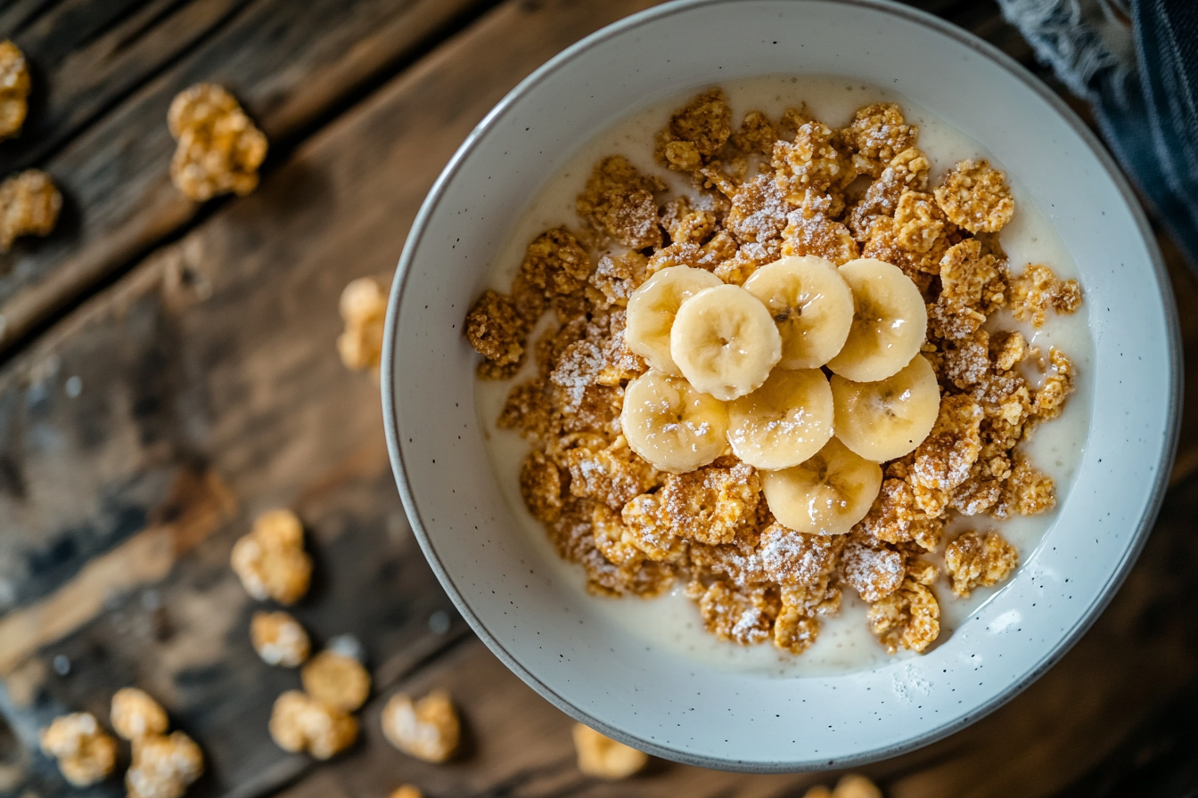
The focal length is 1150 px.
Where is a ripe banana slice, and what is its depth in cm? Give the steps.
Position in the image: (881, 321)
Edges: (871, 380), (887, 264)
Size in the image = sqrt((887 - 871)^2 + (380 - 264)^2) = 117 px
Actual size ≈ 2.6 cm
Distance = focal length * actual size / size in the image = 1150 * 2.6 / 117 = 25.6 cm
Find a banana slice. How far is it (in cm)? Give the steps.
Position in the image: (824, 491)
Edges: (766, 502), (881, 476)
Size in the image = sqrt((881 - 766)^2 + (502 - 476)^2) = 118 px
Actual size ≈ 2.7 cm
Distance = focal length * actual size / size in the image = 1150 * 2.7 / 118 = 26.3 cm
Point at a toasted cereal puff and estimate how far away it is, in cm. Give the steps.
Position in the image: (274, 559)
Edges: (271, 511), (277, 601)
Size in the image = sqrt((277 - 271)^2 + (601 - 511)^2) = 90 px
Actual size ≈ 2.4 cm
Distance = focal length * actual size / size in the image = 1150 * 2.4 / 90 = 30.7 cm
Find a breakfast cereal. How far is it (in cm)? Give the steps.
Position in the image: (731, 494)
Edges: (467, 317), (1052, 418)
Size in the image = sqrt((1052 - 467)^2 + (418 - 317)^2) = 594 px
Actual size ≈ 13.6 cm
Distance = focal length * actual size / size in the image = 1150 * 13.6 / 594 = 26.3 cm
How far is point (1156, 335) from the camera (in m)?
0.244
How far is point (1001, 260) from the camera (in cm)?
26.4
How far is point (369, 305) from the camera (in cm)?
30.5
